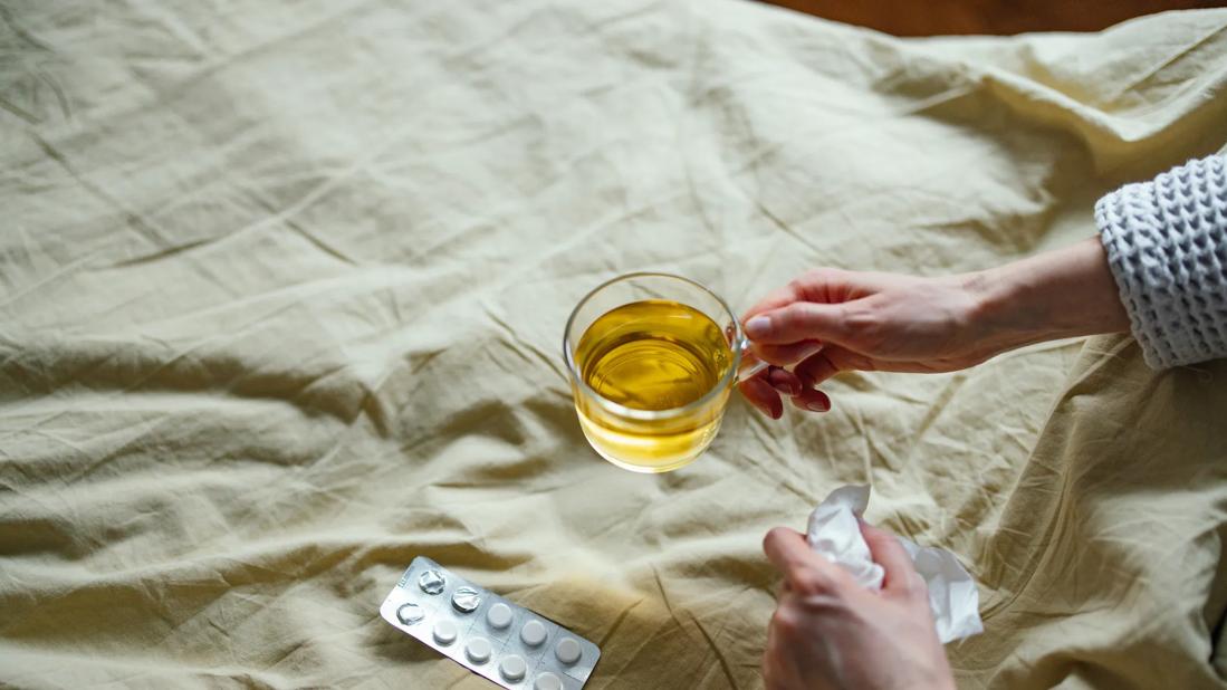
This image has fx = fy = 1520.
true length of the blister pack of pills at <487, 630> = 0.10 meters
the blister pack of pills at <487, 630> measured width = 0.04 meters
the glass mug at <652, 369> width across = 0.08 meters
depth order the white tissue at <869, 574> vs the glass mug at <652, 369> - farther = The glass mug
